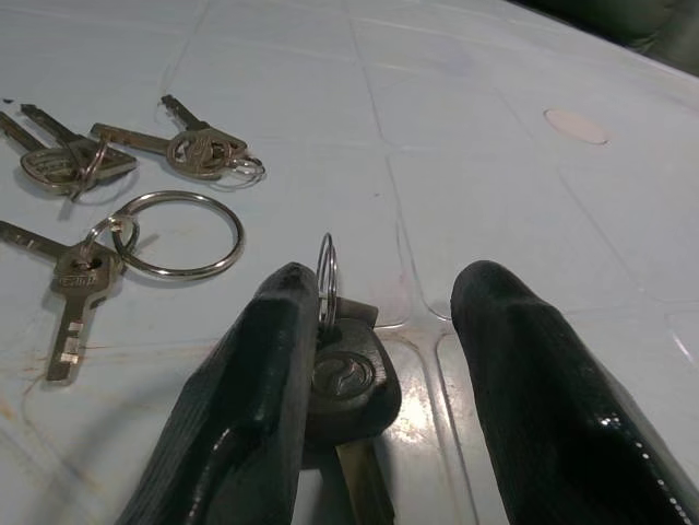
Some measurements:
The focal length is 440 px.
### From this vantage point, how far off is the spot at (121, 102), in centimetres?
around 19.7 cm

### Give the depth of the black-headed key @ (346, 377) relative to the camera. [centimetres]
around 10.9 cm

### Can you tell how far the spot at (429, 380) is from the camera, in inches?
around 5.2 in

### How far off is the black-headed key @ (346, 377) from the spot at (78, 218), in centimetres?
around 10.3 cm

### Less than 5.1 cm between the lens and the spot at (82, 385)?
no

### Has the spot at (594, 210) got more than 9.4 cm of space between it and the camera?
yes

